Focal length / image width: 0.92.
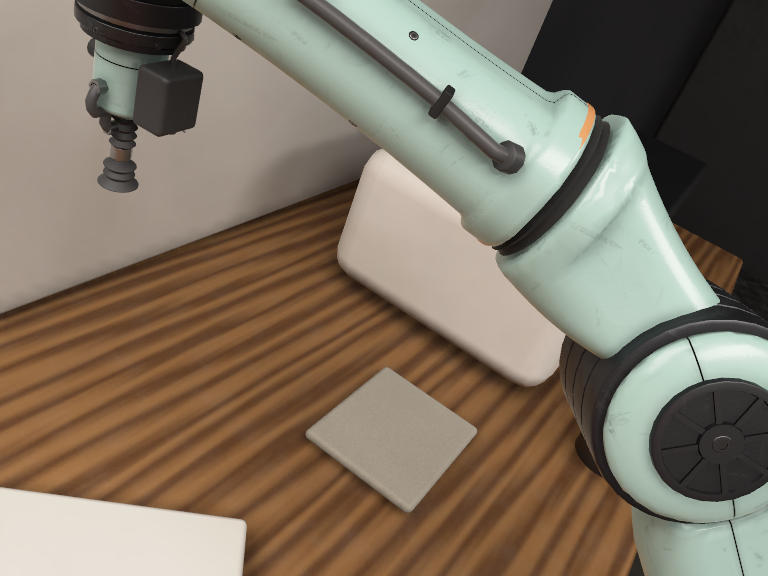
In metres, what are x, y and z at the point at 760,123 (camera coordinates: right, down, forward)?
(1.287, -0.562, 2.413)

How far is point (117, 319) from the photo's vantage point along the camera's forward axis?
1.048 meters

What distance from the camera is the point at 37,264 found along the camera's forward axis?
98.1 cm

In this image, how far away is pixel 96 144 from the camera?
3.127 ft

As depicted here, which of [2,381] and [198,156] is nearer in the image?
[2,381]

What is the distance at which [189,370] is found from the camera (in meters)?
1.010

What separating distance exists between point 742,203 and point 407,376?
6.232ft

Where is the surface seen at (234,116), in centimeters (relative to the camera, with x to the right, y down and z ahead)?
(-24.8, -28.4, 116.9)

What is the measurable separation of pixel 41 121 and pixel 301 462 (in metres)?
0.538

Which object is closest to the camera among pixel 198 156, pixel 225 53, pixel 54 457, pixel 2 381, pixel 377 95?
pixel 377 95

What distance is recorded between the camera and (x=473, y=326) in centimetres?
119.9

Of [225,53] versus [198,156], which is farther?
[198,156]

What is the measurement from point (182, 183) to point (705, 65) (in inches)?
79.70

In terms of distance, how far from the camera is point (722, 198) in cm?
255.1

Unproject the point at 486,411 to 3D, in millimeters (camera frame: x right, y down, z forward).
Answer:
(167, 201, 1149)

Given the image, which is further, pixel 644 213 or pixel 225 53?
pixel 225 53

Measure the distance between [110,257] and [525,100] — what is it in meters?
0.945

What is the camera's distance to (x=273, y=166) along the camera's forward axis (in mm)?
1351

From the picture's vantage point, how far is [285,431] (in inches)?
38.34

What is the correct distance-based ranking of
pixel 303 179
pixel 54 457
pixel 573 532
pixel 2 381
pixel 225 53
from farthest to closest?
pixel 303 179 → pixel 225 53 → pixel 573 532 → pixel 2 381 → pixel 54 457

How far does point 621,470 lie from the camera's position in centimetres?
31.6

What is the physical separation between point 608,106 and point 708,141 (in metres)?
0.464

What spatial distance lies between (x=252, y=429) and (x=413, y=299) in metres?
0.406
